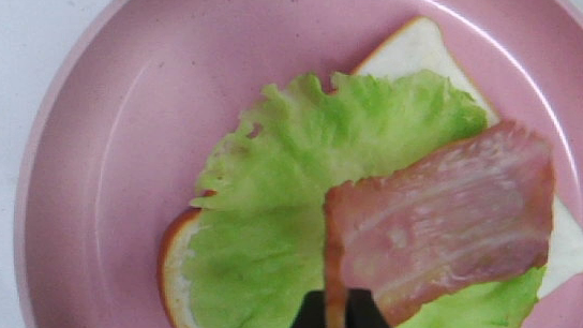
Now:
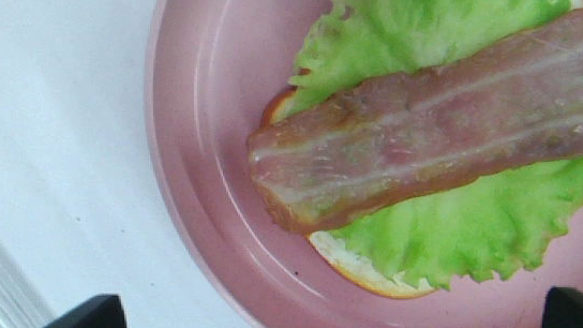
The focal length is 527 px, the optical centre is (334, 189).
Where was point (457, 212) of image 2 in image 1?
out of view
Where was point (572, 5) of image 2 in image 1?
[489, 122]
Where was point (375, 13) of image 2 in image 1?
[286, 130]
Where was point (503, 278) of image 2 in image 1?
out of view
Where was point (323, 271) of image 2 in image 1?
out of view
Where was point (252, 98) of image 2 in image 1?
[153, 219]
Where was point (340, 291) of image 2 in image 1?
out of view
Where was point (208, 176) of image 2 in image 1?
[95, 312]
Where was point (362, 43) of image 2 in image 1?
[272, 162]
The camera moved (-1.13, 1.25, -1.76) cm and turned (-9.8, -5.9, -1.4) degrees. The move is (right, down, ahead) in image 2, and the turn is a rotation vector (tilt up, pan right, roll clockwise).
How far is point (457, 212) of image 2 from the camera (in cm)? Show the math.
In image 1: out of view, so can't triangulate
Estimated depth ≈ 19.3 cm
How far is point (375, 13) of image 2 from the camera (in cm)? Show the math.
In image 1: (286, 130)
Lens distortion: small
With the camera's turn undone = (286, 130) rotated by (9.8, 5.9, 1.4) degrees = (342, 36)
Shift in x = 342 - 375 = -33 px
Pixels from centre = 342 - 334 = 8 px
Depth = (focal length · move right - pixels from centre · move ahead) / shift = (527 · (-1.13) - 8 · (-1.76)) / (-33) = (-595.51 - (-14.08)) / (-33) = -581.43 / (-33) = 17.6 cm
